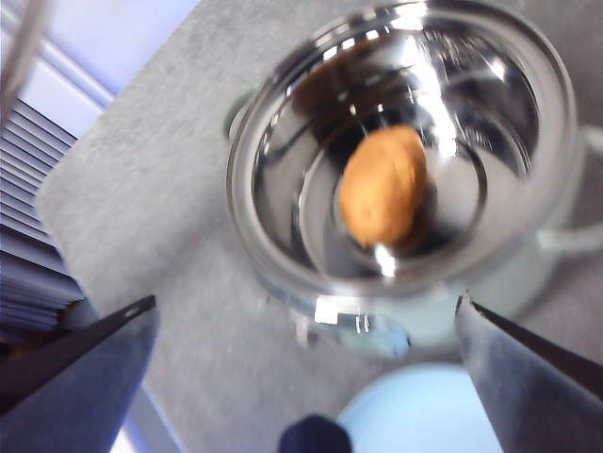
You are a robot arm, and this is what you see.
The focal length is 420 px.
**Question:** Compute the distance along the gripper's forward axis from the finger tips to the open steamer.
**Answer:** About 0.129m, forward only.

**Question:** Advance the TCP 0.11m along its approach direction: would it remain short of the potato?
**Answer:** yes

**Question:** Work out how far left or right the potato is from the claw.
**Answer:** 0.053m to the right, roughly.

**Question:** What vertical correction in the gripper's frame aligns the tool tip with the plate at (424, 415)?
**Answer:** Go 0.176m down.

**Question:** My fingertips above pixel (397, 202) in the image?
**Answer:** No.

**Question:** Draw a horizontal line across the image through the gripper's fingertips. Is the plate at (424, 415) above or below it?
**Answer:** The plate at (424, 415) appears below the gripper's fingertips in the image.

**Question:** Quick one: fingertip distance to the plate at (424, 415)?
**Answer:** It measures 0.236m.

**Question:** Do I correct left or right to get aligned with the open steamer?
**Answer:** Left!

